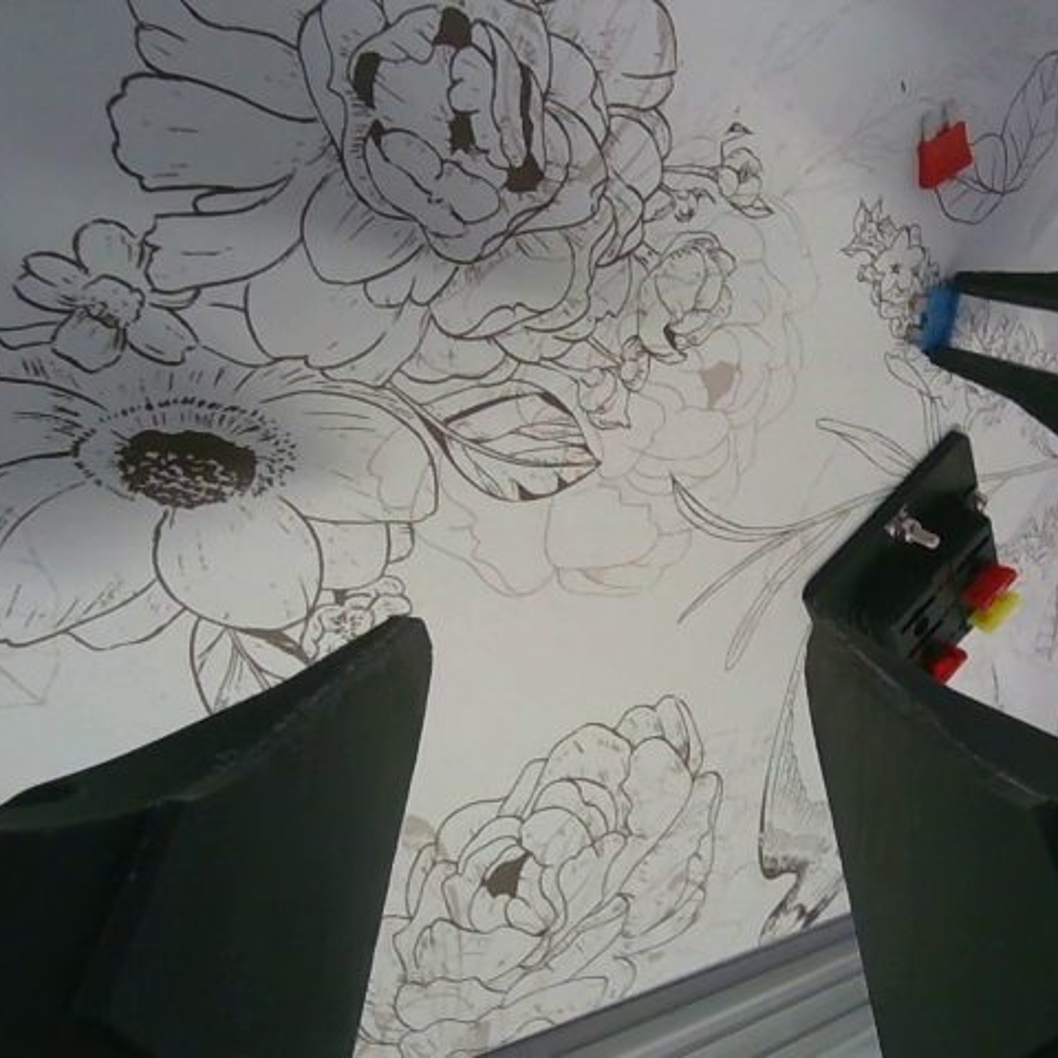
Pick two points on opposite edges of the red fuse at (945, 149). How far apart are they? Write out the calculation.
True size ≈ 2.0 cm
Opposite edges: (945, 106), (945, 181)
Size in the image = 181 - 106 = 75 px
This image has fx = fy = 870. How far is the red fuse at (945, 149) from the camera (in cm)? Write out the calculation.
Depth = focal length * true size / size in the image = 870 * 2.0 / 75 = 23.2 cm
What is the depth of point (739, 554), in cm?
26.0
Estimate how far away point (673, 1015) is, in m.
0.346
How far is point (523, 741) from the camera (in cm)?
23.5
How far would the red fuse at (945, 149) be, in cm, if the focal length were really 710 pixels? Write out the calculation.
Depth = focal length * true size / size in the image = 710 * 2.0 / 75 = 18.9 cm
